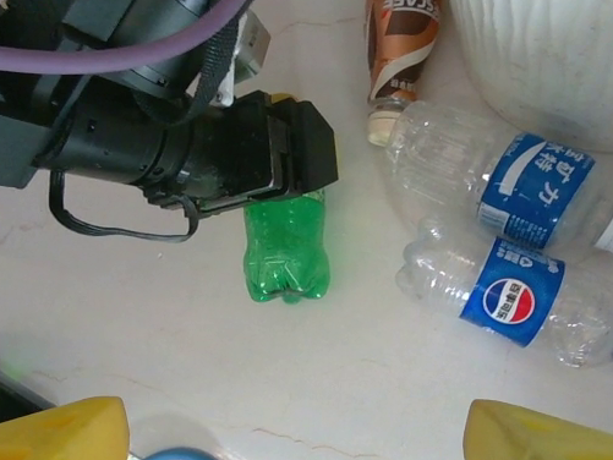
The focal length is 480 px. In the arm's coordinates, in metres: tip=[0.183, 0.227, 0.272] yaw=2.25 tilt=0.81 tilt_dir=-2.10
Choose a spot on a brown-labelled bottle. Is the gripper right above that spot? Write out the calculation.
Brown-labelled bottle: pixel (401, 18)
Spot straight below the gripper: (429, 398)
Offset right in the image ~ 0.005 m (measured in the arm's xy plane; from this camera angle, the point appears left of the landing spot)
Offset up in the image ~ 0.264 m
Image right, in the arm's axes = (cos(yaw), sin(yaw)) = (cos(2.25), sin(2.25)) = (-0.628, 0.778)
Image up, in the arm's axes = (-sin(yaw), cos(yaw)) = (-0.778, -0.628)
Move = offset right * image right + offset up * image up = 0.005 * (-0.628, 0.778) + 0.264 * (-0.778, -0.628) = (-0.209, -0.162) m
Target = tip + move = (0.183, 0.227) + (-0.209, -0.162) = (-0.026, 0.065) m
Length of the move = sqrt((-0.209)**2 + (-0.162)**2) = 0.264 m
Lined up (within 0.02 m)? 0.264 >= 0.02, so no
